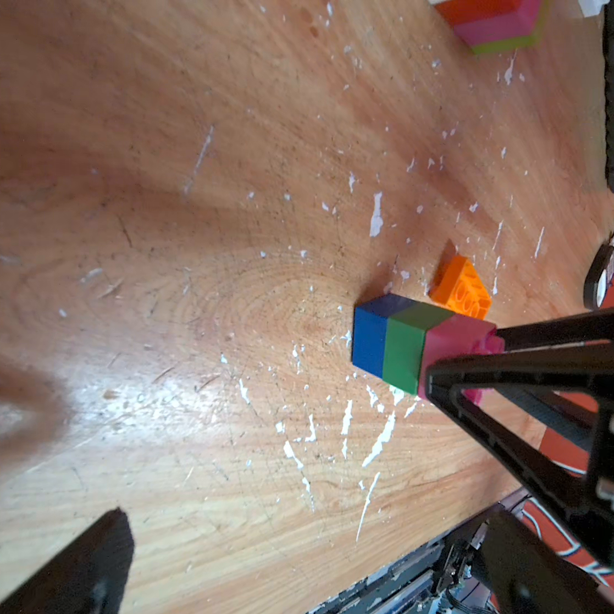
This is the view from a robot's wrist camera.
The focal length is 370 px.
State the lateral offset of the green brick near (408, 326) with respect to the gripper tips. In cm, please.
4.6 to the right
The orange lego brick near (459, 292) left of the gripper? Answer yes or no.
No
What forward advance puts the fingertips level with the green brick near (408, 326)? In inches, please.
3.3
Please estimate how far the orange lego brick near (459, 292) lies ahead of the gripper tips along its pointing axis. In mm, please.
154
